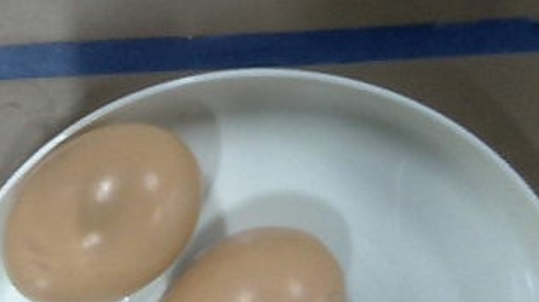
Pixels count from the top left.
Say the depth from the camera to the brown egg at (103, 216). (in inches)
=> 8.0 inches
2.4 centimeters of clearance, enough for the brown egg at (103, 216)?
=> no
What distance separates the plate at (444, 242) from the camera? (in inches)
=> 9.0 inches
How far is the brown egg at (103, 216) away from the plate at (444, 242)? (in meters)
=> 0.100 meters
